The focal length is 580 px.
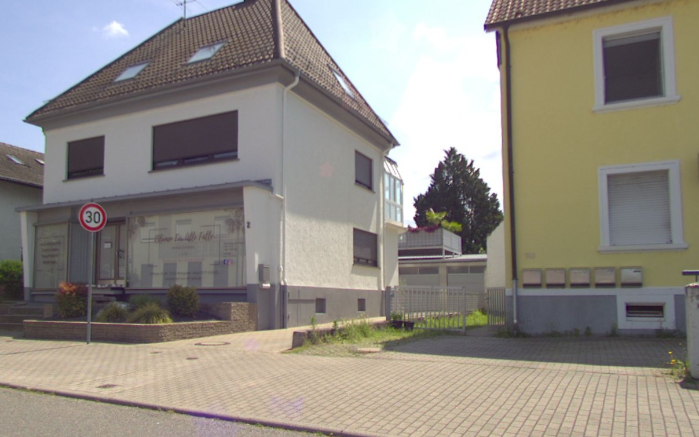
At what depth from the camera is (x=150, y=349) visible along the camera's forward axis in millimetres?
10801

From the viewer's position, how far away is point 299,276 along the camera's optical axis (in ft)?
57.1

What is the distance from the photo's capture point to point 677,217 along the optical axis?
12762 millimetres

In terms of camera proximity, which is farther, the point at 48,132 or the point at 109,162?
the point at 48,132

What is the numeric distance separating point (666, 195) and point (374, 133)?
39.0ft

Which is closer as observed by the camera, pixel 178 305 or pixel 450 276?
pixel 178 305

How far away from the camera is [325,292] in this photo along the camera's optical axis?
1879 centimetres

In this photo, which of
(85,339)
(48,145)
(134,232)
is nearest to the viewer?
(85,339)

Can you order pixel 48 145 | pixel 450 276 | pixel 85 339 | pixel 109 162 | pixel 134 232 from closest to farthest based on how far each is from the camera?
pixel 85 339
pixel 134 232
pixel 109 162
pixel 48 145
pixel 450 276

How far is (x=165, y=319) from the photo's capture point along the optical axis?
40.8 ft

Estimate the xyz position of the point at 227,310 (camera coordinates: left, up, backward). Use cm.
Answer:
(307, -226, -1421)

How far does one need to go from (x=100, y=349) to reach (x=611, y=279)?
10.7 metres

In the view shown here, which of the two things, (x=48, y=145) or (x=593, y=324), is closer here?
(x=593, y=324)

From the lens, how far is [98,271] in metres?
18.9

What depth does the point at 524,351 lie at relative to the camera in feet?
33.9

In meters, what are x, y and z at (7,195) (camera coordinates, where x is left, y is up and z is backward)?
(16.24, 1.10, -25.91)

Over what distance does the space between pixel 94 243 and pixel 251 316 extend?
298 inches

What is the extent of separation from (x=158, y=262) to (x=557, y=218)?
11.1m

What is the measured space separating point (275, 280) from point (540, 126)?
772cm

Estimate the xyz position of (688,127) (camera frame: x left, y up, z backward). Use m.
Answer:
(-6.93, 1.79, -12.95)

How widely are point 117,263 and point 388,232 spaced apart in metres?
11.7

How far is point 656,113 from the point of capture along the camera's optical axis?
13.2 m

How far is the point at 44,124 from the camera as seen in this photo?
67.2 feet
